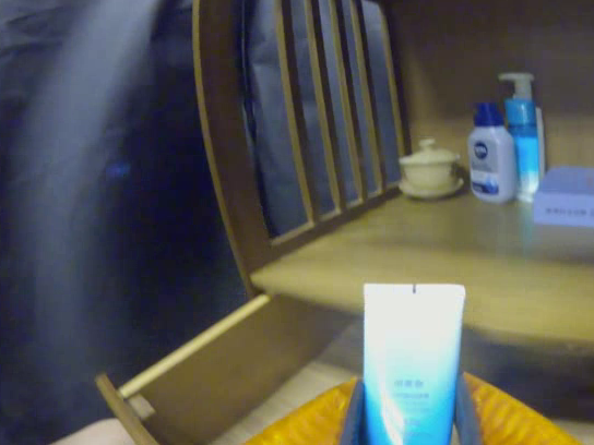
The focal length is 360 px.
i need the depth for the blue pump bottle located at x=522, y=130 33.9 cm, roughly.
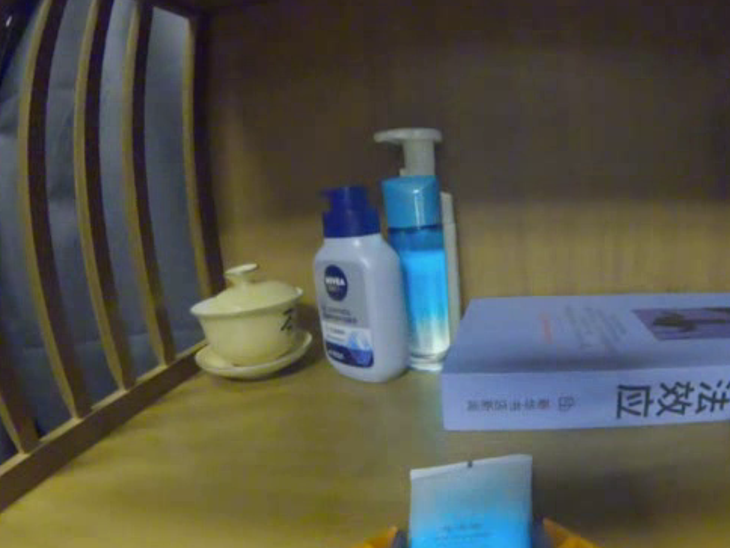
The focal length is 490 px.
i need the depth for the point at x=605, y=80 33.0 cm, roughly.
